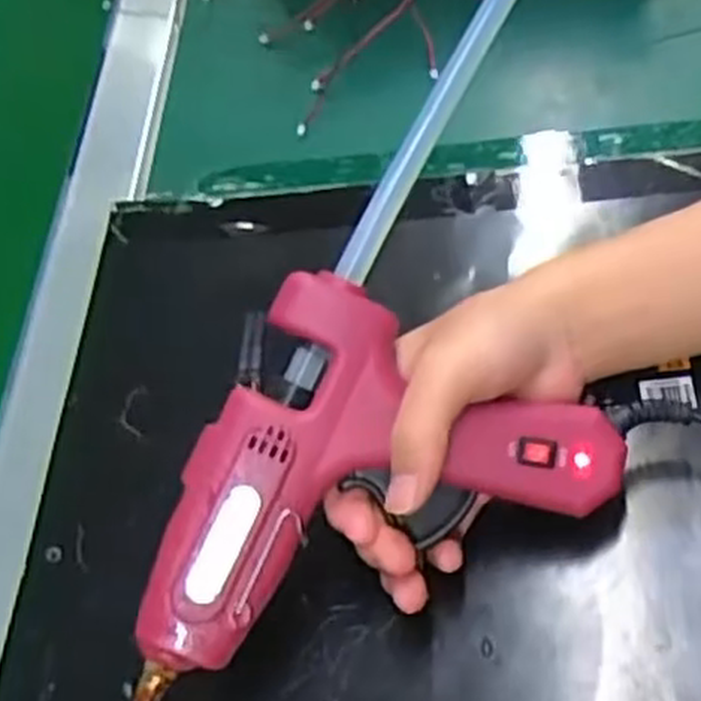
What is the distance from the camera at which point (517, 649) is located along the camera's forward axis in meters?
0.361

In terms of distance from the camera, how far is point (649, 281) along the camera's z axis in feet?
1.225

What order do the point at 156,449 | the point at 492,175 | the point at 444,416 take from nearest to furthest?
1. the point at 444,416
2. the point at 156,449
3. the point at 492,175

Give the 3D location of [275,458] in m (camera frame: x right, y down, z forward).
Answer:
(-0.025, 0.038, 0.343)

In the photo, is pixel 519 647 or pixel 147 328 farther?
pixel 147 328

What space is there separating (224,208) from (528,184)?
0.544 feet

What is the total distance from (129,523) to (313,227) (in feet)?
0.571

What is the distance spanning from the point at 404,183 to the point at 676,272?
0.119 metres

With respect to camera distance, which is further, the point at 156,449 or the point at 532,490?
the point at 156,449

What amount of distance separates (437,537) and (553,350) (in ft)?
0.288

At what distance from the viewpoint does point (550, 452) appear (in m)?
0.350

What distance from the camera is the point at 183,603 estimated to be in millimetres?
339

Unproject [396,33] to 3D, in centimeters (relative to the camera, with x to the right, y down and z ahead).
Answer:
(2.8, -18.6, 53.9)

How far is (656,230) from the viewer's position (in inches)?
15.01

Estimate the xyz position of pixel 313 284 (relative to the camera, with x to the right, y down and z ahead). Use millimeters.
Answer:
(-13, -25, 353)

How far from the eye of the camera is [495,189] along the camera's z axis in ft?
1.608

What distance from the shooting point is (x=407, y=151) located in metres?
0.373

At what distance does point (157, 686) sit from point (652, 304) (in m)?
0.238

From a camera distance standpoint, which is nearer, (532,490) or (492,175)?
(532,490)

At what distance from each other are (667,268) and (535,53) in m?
0.216

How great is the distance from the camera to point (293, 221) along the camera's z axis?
50.9 centimetres

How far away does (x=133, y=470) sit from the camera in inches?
17.48

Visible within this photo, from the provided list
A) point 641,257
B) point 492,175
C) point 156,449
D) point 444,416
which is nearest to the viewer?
point 444,416
